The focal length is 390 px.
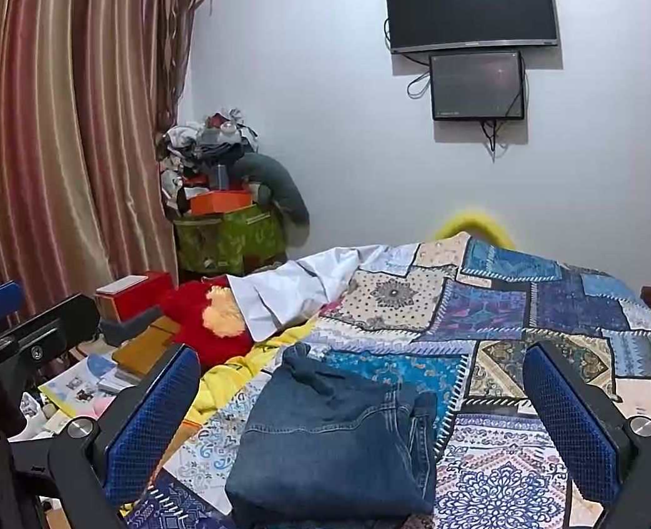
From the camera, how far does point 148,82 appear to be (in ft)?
6.018

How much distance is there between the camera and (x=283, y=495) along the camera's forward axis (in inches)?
14.08

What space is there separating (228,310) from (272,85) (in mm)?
1501

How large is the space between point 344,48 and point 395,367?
1582 mm

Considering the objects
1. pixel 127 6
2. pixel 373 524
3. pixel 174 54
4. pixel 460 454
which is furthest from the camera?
pixel 174 54

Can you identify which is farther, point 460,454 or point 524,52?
point 524,52

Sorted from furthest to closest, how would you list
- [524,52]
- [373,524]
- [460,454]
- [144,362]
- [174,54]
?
[174,54], [524,52], [144,362], [460,454], [373,524]

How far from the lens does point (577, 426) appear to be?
0.077 m

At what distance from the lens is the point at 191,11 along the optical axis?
1.937 metres

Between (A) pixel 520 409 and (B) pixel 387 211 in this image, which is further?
(B) pixel 387 211

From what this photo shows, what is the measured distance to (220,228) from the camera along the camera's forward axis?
1.751 meters

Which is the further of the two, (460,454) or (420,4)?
(420,4)

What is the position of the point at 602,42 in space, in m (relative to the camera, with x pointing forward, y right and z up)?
(1.057, 1.117, 0.889)

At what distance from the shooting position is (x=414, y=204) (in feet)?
5.706

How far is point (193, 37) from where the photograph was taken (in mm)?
2057

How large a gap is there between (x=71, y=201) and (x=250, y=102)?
111.1 cm

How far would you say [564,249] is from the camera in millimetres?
1446

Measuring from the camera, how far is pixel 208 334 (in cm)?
78.3

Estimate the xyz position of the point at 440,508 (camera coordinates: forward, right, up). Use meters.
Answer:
(0.345, 0.118, -0.271)

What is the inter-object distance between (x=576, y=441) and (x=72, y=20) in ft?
7.433

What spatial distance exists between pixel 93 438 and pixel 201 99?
2459 mm

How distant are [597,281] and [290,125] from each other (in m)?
1.635

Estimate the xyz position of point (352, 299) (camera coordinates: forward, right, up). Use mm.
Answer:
(887, 62, -82)
